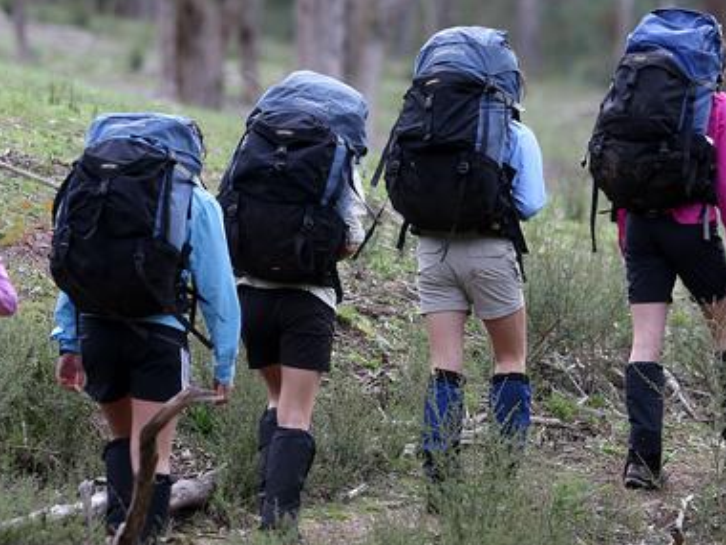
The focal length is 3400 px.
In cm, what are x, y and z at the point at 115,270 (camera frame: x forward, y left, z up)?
(1124, 82, 1)

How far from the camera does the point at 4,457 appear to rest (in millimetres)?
13278

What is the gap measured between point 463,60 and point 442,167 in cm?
42

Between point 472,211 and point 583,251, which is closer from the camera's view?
point 472,211

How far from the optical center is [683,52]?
13537mm

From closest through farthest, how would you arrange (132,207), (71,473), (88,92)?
(132,207) < (71,473) < (88,92)

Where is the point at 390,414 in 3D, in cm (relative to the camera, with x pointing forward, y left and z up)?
(1554, -13, -65)

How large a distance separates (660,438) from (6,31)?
42.3 meters

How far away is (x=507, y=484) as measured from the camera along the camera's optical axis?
39.9ft

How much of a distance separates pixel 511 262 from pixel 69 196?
2.63 metres

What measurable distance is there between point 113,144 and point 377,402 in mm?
4461

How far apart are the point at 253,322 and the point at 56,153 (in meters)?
7.89

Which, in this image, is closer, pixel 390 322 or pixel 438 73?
pixel 438 73

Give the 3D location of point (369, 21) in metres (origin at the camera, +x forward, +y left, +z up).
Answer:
(40.48, -0.08, 2.98)

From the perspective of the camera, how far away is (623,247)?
14387 mm

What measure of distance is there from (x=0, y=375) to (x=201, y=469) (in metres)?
1.09

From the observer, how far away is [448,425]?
1348cm

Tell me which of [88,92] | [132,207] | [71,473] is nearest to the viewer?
[132,207]

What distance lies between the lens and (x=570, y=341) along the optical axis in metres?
18.1

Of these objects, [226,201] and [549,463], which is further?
[549,463]

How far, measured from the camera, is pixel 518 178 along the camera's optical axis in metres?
13.3

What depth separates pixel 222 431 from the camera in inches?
557

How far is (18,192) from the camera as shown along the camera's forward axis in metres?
18.4
